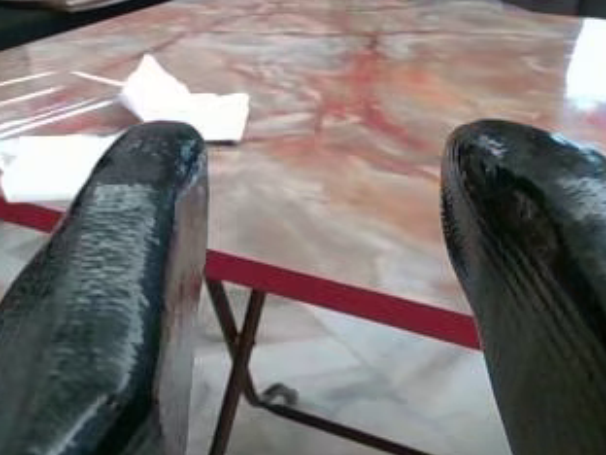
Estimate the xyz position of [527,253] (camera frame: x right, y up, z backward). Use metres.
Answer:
(0.020, -0.002, -0.074)

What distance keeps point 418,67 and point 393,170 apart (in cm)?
30.4

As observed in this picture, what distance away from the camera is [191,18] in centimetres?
102.0

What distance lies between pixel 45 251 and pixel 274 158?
501 millimetres

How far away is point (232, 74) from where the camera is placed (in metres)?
0.766

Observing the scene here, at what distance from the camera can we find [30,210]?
1.562 feet

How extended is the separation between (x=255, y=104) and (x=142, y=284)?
0.632 m

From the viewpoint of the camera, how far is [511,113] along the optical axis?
0.694m

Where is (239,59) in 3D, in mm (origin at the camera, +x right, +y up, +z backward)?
(-68, 180, -827)

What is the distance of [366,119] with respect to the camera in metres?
0.659

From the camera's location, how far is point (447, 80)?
0.785 m

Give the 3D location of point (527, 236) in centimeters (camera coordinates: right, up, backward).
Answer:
(2.0, -0.1, -7.4)

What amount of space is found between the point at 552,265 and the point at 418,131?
57.6cm

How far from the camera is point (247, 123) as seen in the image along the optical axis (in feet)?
2.074

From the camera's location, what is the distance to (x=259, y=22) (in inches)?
39.62

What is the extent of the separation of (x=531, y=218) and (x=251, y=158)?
0.495 metres

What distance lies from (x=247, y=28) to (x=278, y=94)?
0.948 ft

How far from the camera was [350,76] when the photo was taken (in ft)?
2.564
